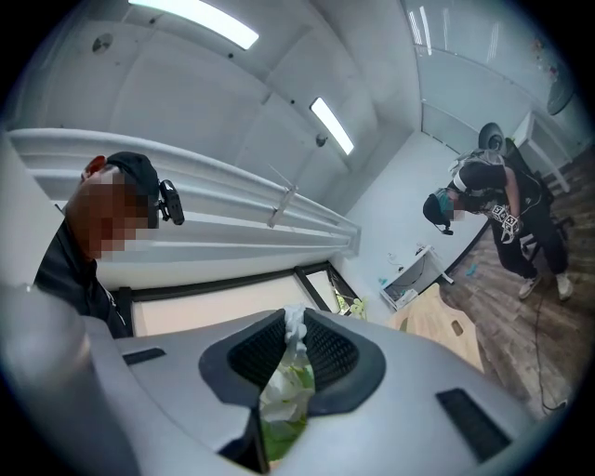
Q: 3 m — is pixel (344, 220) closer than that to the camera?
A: Yes
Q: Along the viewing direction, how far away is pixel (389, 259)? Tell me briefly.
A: Somewhere near 2.47 m.
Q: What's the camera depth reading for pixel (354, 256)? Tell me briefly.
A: Maybe 2.93 m.
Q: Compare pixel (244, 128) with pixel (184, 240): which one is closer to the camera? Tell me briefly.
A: Pixel (184, 240), it seems.
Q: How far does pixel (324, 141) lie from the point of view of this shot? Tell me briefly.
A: About 1.87 m.
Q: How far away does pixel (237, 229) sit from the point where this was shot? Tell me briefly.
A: Around 1.09 m.
